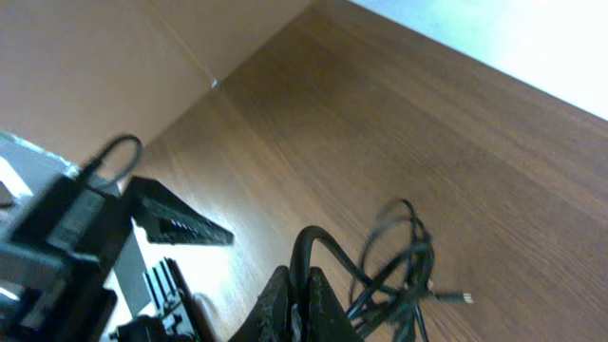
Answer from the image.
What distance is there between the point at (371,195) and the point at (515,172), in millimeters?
approx. 232 mm
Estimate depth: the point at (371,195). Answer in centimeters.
approx. 56.4 cm
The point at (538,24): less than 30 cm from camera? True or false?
false
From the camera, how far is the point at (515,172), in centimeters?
approx. 49.4 cm
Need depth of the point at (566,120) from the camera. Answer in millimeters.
approx. 502 mm
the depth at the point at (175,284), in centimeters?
approx. 60.0 cm
